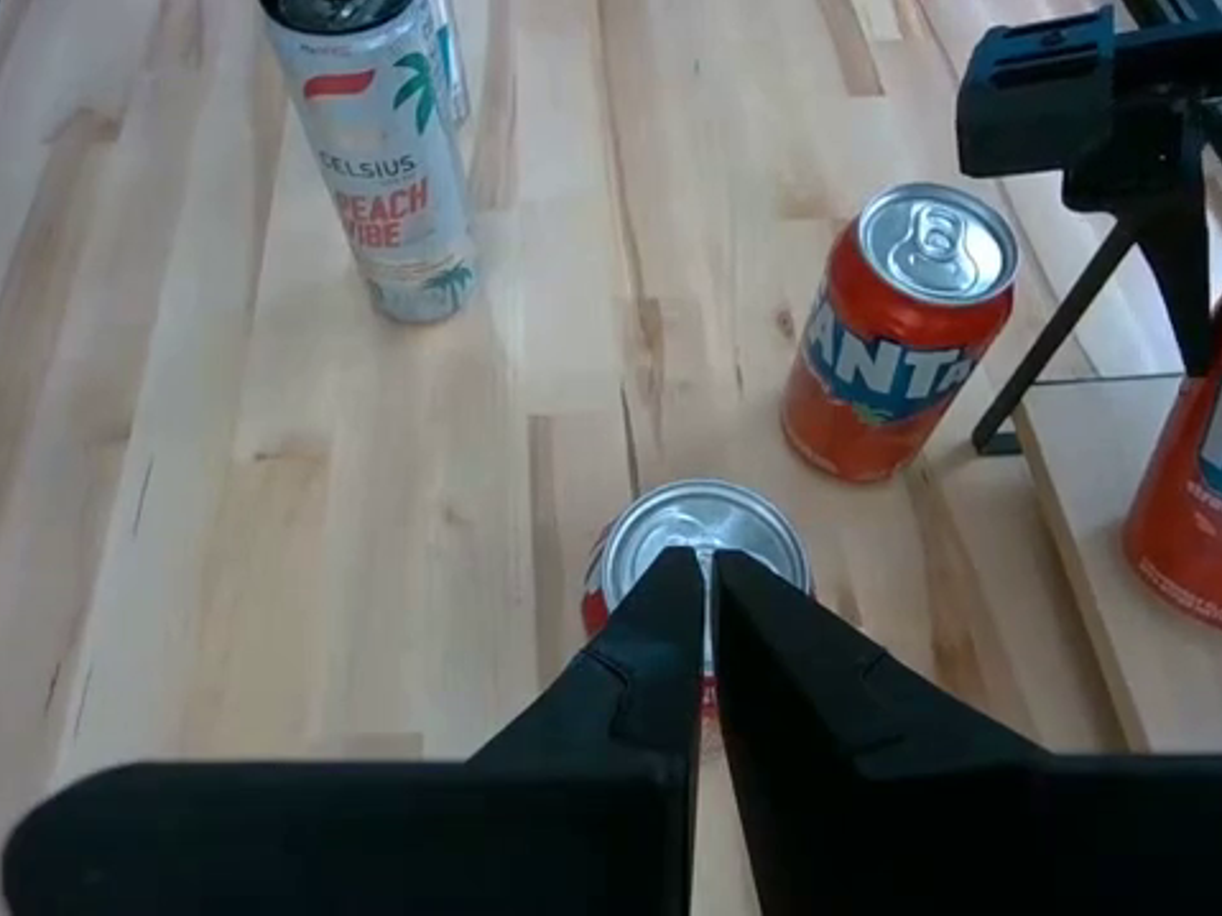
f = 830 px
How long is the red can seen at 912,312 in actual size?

12.4 cm

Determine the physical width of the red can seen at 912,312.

6.0 cm

